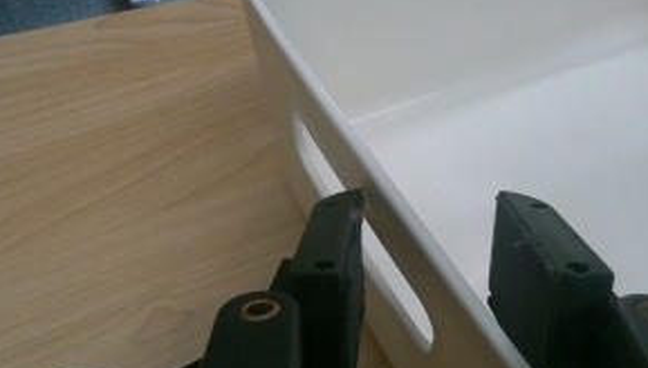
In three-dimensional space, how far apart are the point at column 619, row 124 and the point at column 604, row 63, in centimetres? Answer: 5
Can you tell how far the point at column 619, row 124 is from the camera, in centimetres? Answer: 22
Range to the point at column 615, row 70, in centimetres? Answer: 25
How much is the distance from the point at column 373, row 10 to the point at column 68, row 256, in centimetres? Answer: 15
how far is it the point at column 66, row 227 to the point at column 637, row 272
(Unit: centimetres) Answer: 23
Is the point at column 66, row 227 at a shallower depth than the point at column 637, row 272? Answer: No
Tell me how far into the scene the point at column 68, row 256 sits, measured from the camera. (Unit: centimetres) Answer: 20
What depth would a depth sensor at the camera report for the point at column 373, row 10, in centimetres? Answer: 20
